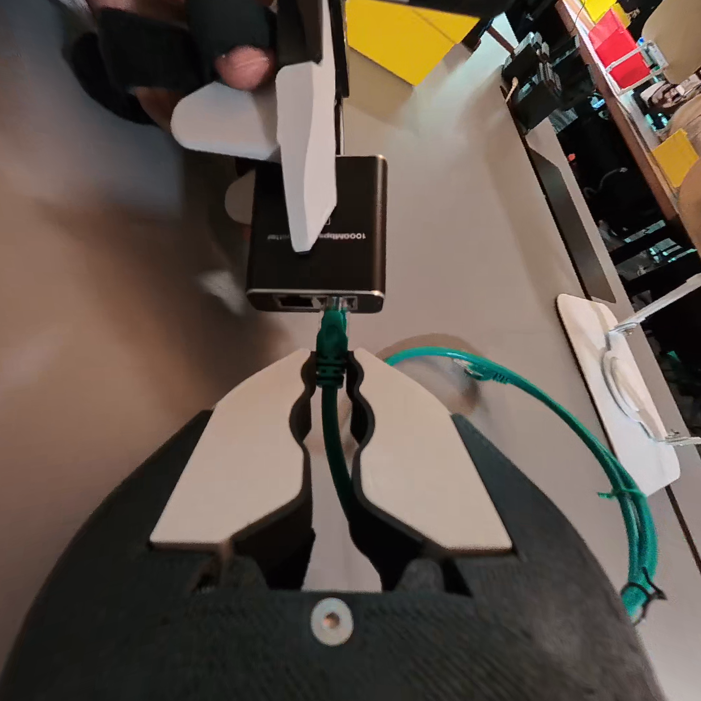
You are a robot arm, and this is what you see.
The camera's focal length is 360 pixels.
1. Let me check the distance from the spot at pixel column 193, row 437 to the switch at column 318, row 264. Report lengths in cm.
The estimated distance from the switch at column 318, row 264 to the spot at pixel column 193, row 437 is 7.7cm.
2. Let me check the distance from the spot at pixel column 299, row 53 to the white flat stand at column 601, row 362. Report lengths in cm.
The estimated distance from the white flat stand at column 601, row 362 to the spot at pixel column 299, row 53 is 44.4cm.
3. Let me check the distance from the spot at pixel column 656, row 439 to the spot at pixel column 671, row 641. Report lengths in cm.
The estimated distance from the spot at pixel column 671, row 641 to the spot at pixel column 656, row 439 is 20.4cm.
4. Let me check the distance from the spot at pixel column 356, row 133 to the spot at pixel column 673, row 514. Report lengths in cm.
The estimated distance from the spot at pixel column 673, row 514 to the spot at pixel column 356, row 133 is 50.0cm.
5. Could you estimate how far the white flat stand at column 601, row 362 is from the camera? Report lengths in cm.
From the viewpoint of this photo, the white flat stand at column 601, row 362 is 42.8cm away.
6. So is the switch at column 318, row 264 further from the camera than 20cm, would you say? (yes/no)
no
